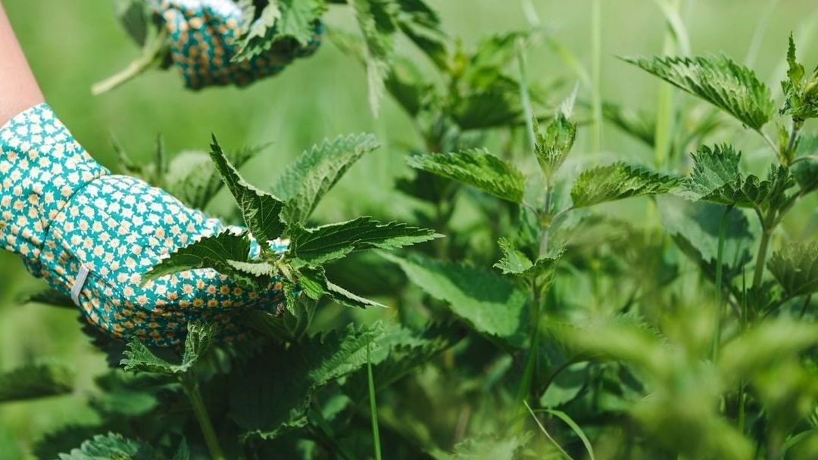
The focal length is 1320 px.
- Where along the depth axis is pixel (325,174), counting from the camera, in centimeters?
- Roughly 73.9 centimeters from the viewpoint.
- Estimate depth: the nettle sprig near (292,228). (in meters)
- It's roughly 0.682 meters from the lens.
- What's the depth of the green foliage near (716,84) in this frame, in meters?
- It's about 0.714 meters away.
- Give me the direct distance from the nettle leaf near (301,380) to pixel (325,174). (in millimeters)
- 118 millimeters
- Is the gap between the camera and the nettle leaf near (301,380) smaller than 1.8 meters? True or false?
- true
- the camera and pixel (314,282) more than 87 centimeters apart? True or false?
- false
